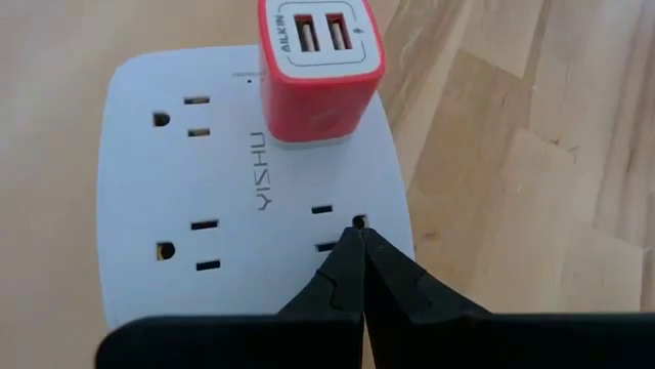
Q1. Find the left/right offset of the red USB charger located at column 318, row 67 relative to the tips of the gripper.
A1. Left 1.3 cm

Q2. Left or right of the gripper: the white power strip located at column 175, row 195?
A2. Left

